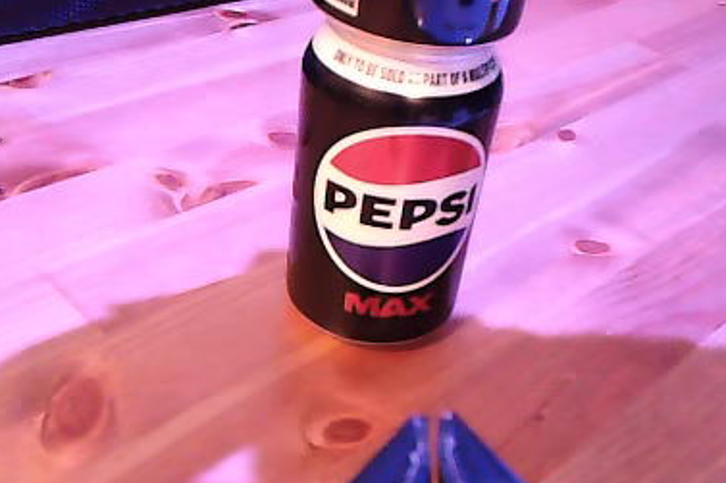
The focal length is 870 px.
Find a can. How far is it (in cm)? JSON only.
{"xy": [397, 116], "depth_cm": 24.9}
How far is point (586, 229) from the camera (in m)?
0.402
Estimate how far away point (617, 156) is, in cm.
46.1
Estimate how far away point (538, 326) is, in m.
0.342
